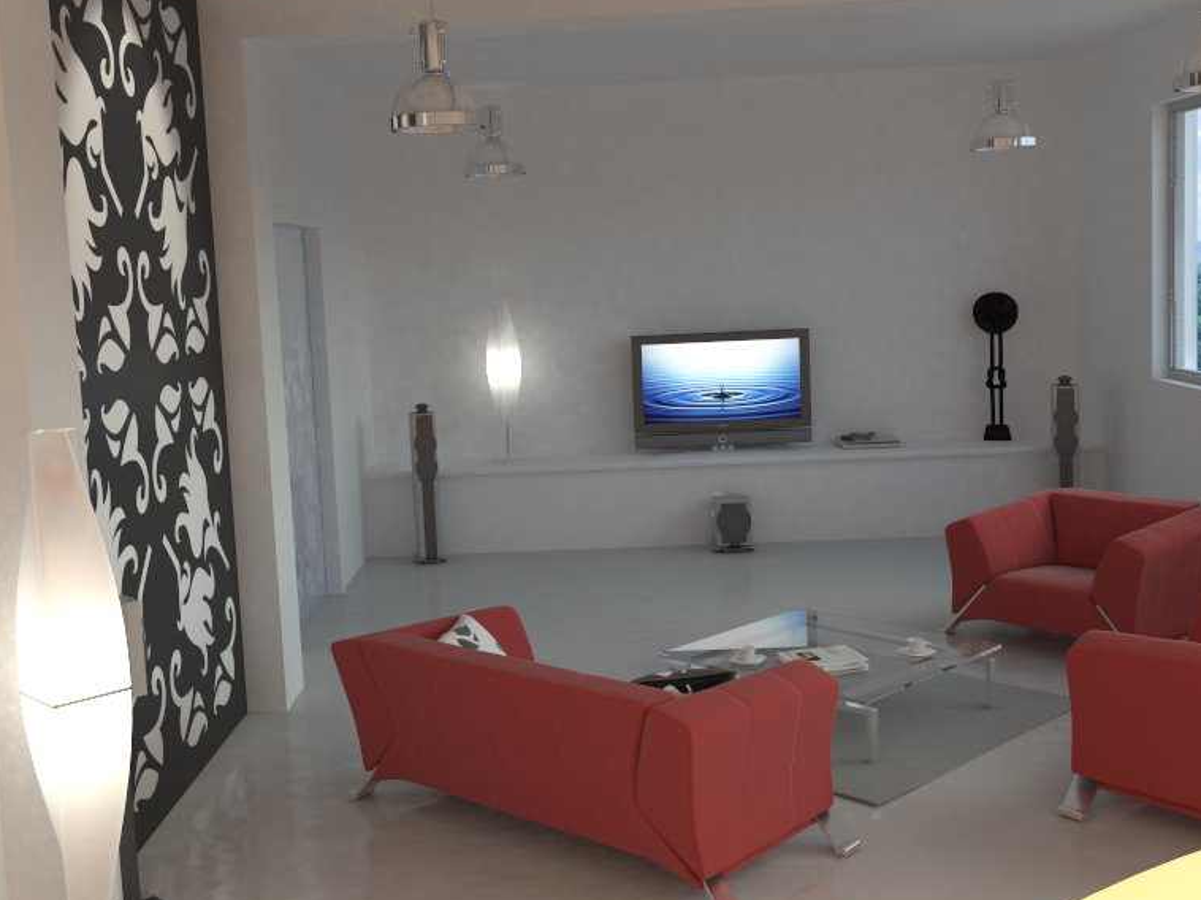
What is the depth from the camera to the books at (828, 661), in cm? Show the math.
Edges: (780, 662), (862, 654)
True size parallel to the image plane ≈ 37.7 cm
Size in pixels = sqrt((862 - 780)^2 + (662 - 654)^2) = 82 px
Focal length ≈ 1410 px
Distance = focal length * true size / size in pixels = 1410 * 37.7 / 82 = 648.3 cm
